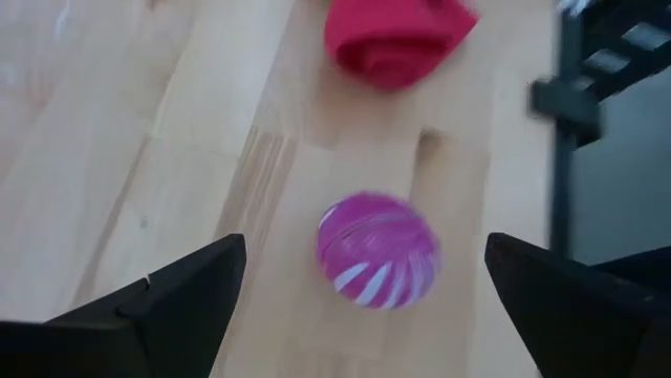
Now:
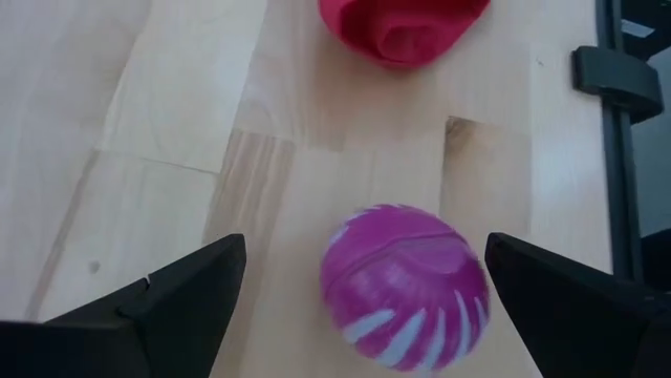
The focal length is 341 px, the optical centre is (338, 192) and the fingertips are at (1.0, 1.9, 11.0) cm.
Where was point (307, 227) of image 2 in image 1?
[303, 208]
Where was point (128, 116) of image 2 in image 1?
[173, 110]
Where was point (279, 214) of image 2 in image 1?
[281, 196]
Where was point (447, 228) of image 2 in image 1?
[409, 211]
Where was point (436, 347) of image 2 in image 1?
[398, 288]
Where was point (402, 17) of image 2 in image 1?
[384, 54]
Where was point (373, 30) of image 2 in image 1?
[363, 62]
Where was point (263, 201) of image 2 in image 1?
[270, 185]
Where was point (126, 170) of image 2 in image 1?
[169, 152]
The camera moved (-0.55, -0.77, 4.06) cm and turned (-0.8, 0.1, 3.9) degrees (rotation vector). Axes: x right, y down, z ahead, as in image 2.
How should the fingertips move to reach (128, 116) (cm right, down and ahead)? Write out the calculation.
Match in image 1: (173, 110)
Lens distortion: small
With the camera's turn undone = (173, 110) rotated by (0.8, -0.1, -3.9) degrees = (166, 116)
Parallax in x = 166 - 128 = 38 px
Pixels from centre = 166 - 338 = -172 px
Depth = (focal length * move right - pixels from centre * move ahead) / parallax = (341 * (-0.55) - (-172) * 4.06) / 38 = (-187.55 - (-698.32)) / 38 = 510.77 / 38 = 13.4 cm
Right of the camera = (x - centre x) * depth / focal length = (128 - 338) * 13.4 / 341 = -8.3 cm
Down from the camera = (y - centre y) * depth / focal length = (116 - 192) * 13.4 / 341 = -3.0 cm
Offset = (right, down, depth) - fingertips = (-8.3, -3.0, 13.4) - (1.0, 1.9, 11.0) = (-9.3, -4.9, 2.4) cm
Would the fingertips close on that exact spot? no
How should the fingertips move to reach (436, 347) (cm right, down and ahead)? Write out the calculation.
Match in image 1: (398, 288)
Lens distortion: small
With the camera's turn undone = (398, 288) rotated by (0.8, -0.1, -3.9) degrees = (403, 279)
Parallax in y = 279 - 347 = -68 px
Pixels from centre = 279 - 192 = 87 px
Depth = (focal length * move down - pixels from centre * move ahead) / parallax = (341 * (-0.77) - 87 * 4.06) / (-68) = (-262.57 - 353.22) / (-68) = -615.79 / (-68) = 9.1 cm
Right of the camera = (x - centre x) * depth / focal length = (436 - 338) * 9.1 / 341 = 2.6 cm
Down from the camera = (y - centre y) * depth / focal length = (347 - 192) * 9.1 / 341 = 4.1 cm
Offset = (right, down, depth) - fingertips = (2.6, 4.1, 9.1) - (1.0, 1.9, 11.0) = (1.6, 2.2, -1.9) cm
Would the fingertips close on that exact spot? maybe
